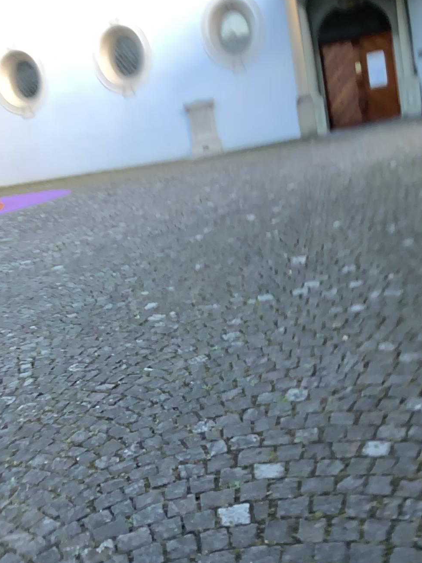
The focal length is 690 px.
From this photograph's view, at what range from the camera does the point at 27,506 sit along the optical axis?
96.4 inches

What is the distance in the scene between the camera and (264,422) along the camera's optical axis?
263cm

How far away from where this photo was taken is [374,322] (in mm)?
3338

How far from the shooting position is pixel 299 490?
2.13 meters

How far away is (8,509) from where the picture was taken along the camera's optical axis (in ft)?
8.06

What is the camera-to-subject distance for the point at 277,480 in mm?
2212

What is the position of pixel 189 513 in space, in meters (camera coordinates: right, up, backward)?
(-0.07, -0.73, -2.17)

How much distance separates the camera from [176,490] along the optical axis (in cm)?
232

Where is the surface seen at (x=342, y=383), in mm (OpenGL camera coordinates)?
(527, -411, -2775)

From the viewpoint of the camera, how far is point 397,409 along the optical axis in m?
2.46

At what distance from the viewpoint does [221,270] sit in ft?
16.3
